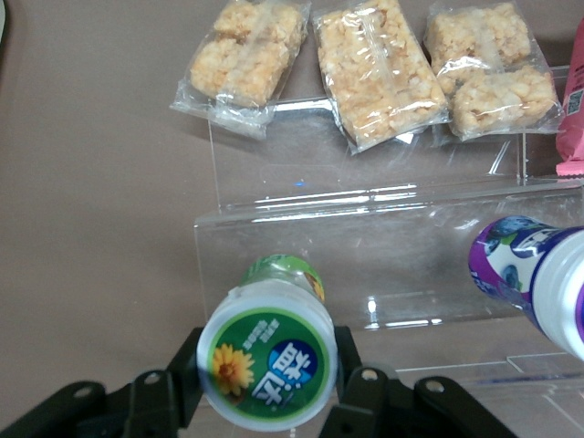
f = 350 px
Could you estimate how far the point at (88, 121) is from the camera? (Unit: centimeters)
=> It's about 29.6 centimeters away.
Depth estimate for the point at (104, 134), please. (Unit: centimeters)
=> The camera is 29.6 centimeters from the point at (104, 134).
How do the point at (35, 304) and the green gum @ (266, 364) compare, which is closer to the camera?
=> The green gum @ (266, 364), I think.
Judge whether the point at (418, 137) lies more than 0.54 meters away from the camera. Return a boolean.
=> false
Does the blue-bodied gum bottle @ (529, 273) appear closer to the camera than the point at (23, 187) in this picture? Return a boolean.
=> true
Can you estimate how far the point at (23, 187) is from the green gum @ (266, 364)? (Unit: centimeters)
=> It comes to 29.7 centimeters.
